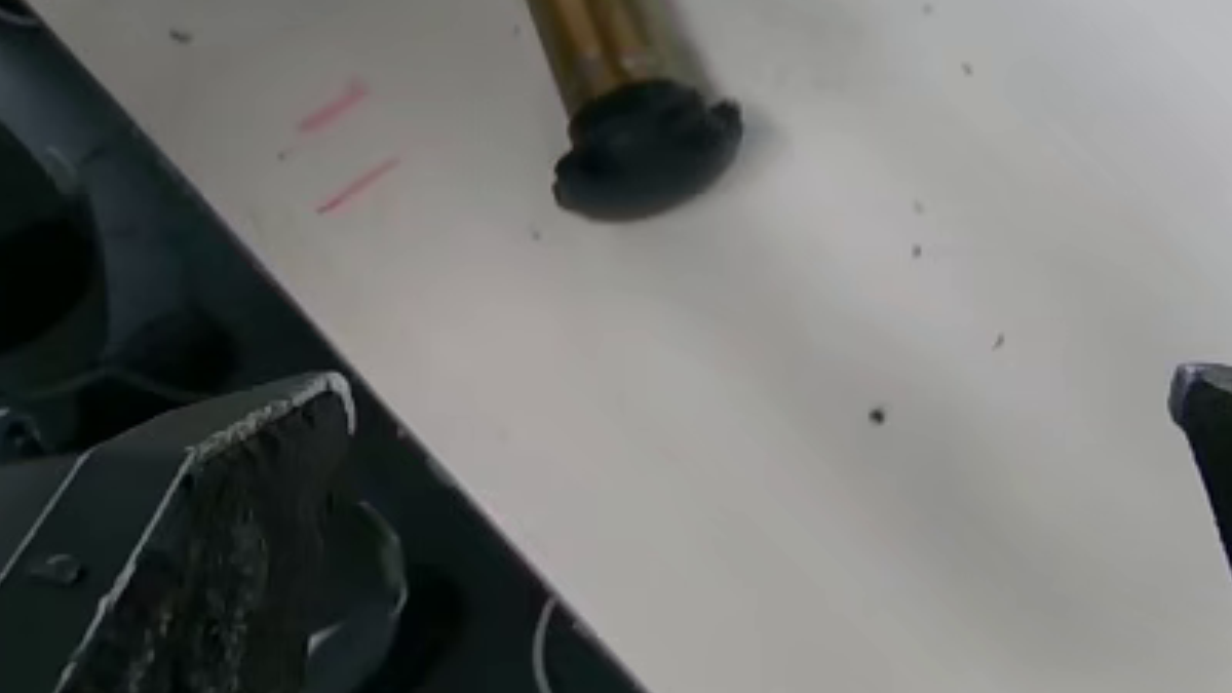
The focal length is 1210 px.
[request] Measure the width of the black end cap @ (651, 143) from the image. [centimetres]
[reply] roughly 3.7 centimetres
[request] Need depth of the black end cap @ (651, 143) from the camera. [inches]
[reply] roughly 10.2 inches
